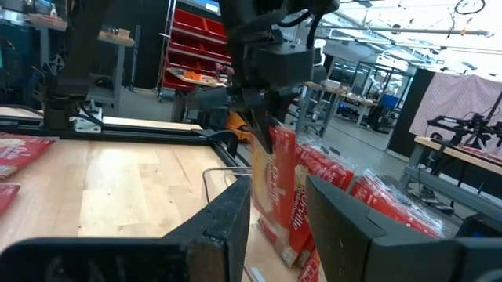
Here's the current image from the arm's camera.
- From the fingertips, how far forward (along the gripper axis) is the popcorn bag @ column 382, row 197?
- About 148 millimeters
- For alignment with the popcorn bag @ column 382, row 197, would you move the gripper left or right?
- Right
